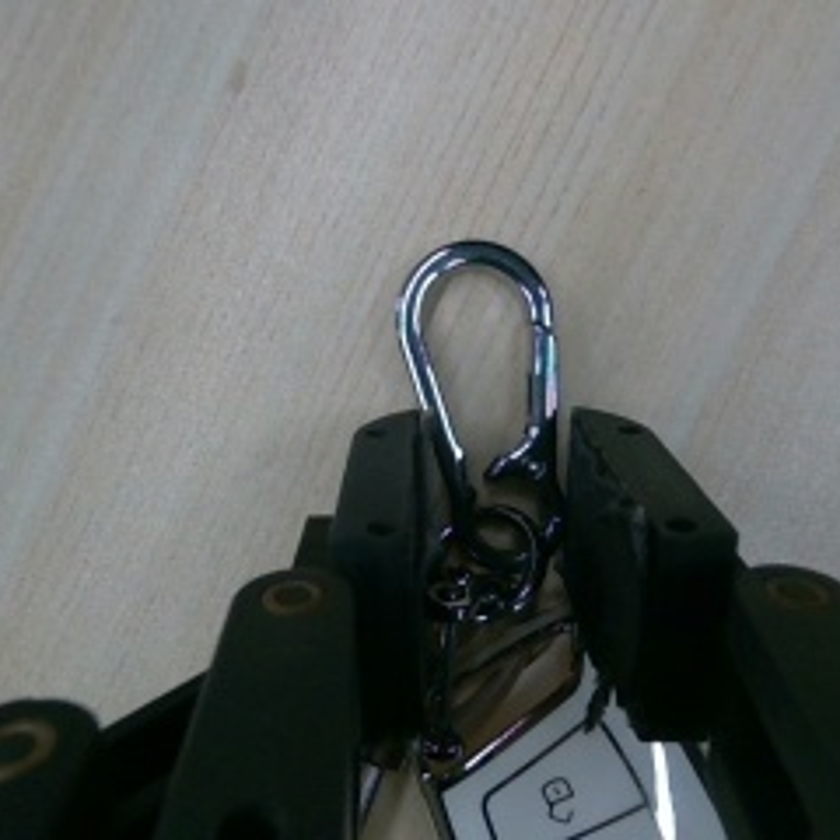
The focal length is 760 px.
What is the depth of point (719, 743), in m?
0.068
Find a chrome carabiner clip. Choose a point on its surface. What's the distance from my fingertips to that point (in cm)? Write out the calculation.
Where the fingertips would meet: pixel (502, 470), depth: about 11.4 cm
Chrome carabiner clip: pixel (477, 372), depth: about 10.8 cm
Forward = object depth - fingertip depth = 10.8 - 11.4 = -0.6 cm
Right of the fingertips: about -0.4 cm
Down from the fingertips: about -1.4 cm
Straight-line distance = sqrt(forward^2 + right^2 + down^2) = sqrt((-0.6)^2 + (-0.4)^2 + (-1.4)^2) = 1.6 cm
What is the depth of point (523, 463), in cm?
9.5
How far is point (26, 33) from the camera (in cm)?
10.8
